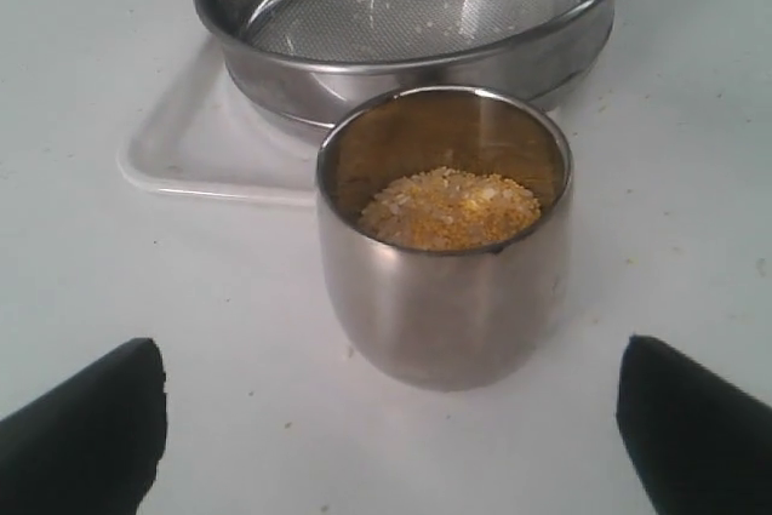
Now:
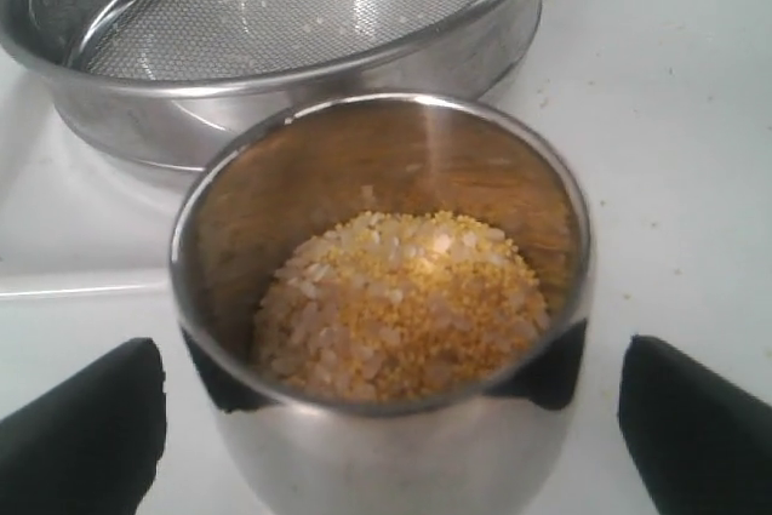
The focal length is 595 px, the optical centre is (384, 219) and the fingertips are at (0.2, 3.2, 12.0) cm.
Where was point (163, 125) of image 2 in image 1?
[302, 90]
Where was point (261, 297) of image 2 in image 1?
[363, 208]
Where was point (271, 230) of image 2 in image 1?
[378, 168]
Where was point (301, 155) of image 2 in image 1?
[402, 122]
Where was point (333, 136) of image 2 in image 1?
[424, 112]
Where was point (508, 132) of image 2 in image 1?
[535, 120]
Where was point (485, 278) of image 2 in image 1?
[511, 219]
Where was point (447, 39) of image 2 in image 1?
[521, 48]
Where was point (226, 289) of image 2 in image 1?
[346, 198]
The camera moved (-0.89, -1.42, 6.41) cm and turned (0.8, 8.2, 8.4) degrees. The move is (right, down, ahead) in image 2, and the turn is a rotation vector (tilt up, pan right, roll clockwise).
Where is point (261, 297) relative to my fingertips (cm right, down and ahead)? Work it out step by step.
In image 1: (363, 208)
Lens distortion: small
Corrected for the turn = (363, 208) rotated by (-0.8, -8.2, -8.4) degrees = (276, 226)
Disparity in y = 226 - 297 = -71 px
Pixels from centre = 226 - 219 = 7 px
Depth = (focal length * move down - pixels from centre * move ahead) / disparity = (595 * (-1.42) - 7 * 6.41) / (-71) = (-844.9 - 44.87) / (-71) = -889.77 / (-71) = 12.5 cm
Right of the camera = (x - centre x) * depth / focal length = (261 - 384) * 12.5 / 595 = -2.6 cm
Down from the camera = (y - centre y) * depth / focal length = (297 - 219) * 12.5 / 595 = 1.6 cm
From the fingertips = (right, down, depth) - fingertips = (-2.6, 1.6, 12.5) - (0.2, 3.2, 12.0) = (-2.8, -1.6, 0.5) cm
Is that point where the fingertips would close? maybe
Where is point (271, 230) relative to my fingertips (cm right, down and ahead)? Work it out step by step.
In image 1: (378, 168)
Lens distortion: small
Corrected for the turn = (378, 168) rotated by (-0.8, -8.2, -8.4) degrees = (286, 183)
Disparity in y = 183 - 230 = -47 px
Pixels from centre = 183 - 219 = -36 px
Depth = (focal length * move down - pixels from centre * move ahead) / disparity = (595 * (-1.42) - (-36) * 6.41) / (-47) = (-844.9 - (-230.76)) / (-47) = -614.14 / (-47) = 13.1 cm
Right of the camera = (x - centre x) * depth / focal length = (271 - 384) * 13.1 / 595 = -2.5 cm
Down from the camera = (y - centre y) * depth / focal length = (230 - 219) * 13.1 / 595 = 0.2 cm
From the fingertips = (right, down, depth) - fingertips = (-2.5, 0.2, 13.1) - (0.2, 3.2, 12.0) = (-2.7, -3.0, 1.1) cm
Is that point where the fingertips would close? no
